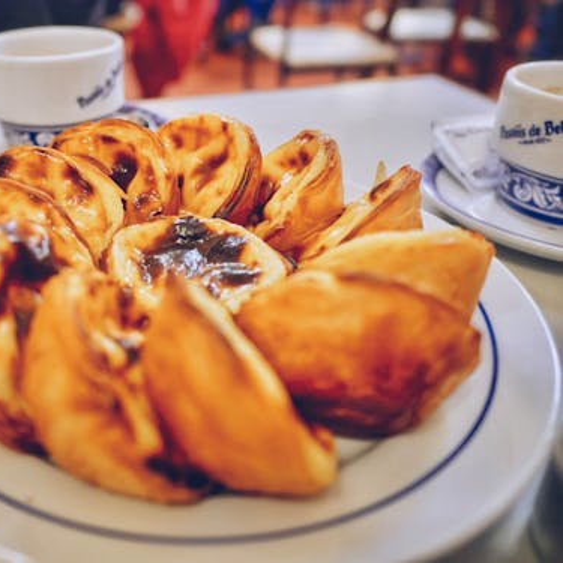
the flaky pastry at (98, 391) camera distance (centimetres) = 30.1
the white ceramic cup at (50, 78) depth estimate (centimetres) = 54.0
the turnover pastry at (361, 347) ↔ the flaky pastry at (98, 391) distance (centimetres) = 8.2
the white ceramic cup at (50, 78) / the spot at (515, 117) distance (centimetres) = 24.1
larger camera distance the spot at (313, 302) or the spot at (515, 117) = spot at (515, 117)
